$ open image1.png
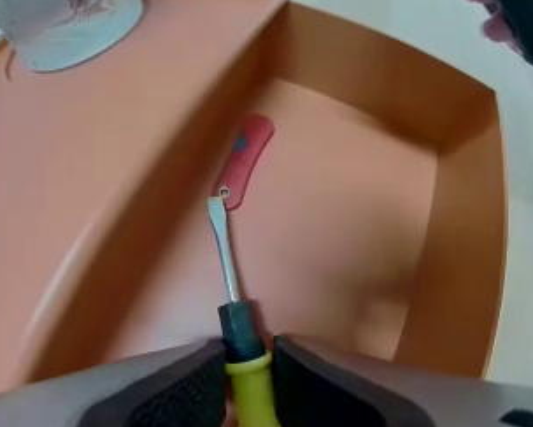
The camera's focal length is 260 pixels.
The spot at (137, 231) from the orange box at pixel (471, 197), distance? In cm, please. about 14.6 cm
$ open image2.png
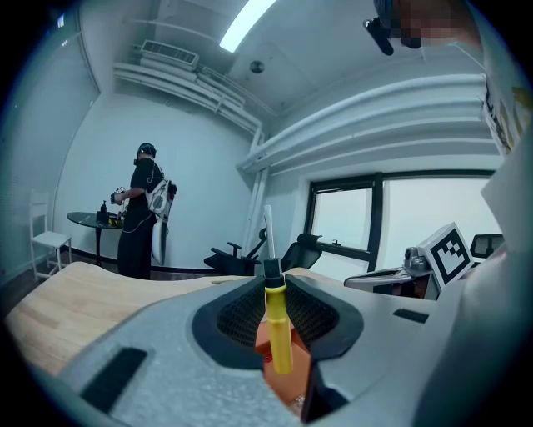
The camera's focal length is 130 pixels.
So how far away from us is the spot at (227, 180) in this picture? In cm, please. about 208.9 cm
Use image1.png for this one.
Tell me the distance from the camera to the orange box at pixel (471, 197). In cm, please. about 11.3 cm
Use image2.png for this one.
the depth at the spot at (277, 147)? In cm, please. about 162.8 cm
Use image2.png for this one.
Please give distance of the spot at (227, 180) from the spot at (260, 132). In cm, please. about 99.5 cm
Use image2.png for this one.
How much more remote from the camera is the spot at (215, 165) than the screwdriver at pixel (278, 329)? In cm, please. about 185.0 cm
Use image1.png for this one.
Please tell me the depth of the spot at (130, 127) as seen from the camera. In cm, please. about 7.5 cm
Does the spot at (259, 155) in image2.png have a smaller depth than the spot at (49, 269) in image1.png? no
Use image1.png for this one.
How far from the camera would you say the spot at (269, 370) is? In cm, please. about 10.3 cm
